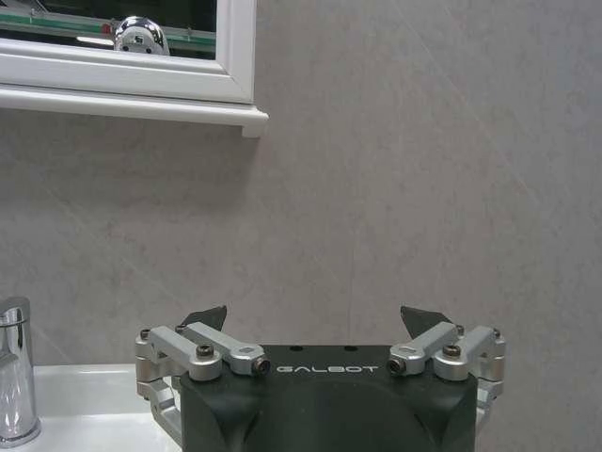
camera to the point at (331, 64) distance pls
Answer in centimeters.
about 57.0 centimeters

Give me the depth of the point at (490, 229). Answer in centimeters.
about 63.7 centimeters

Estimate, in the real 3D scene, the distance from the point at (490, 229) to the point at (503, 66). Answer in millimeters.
about 276 millimeters

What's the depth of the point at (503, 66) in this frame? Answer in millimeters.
about 610 millimeters

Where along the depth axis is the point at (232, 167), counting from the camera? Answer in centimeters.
about 57.1 centimeters

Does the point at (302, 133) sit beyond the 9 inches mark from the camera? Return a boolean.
true

